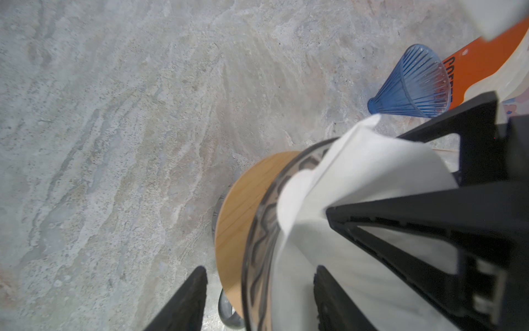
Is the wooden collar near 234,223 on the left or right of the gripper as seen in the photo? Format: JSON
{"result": "left"}

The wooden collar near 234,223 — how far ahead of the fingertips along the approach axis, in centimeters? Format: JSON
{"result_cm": 3.2}

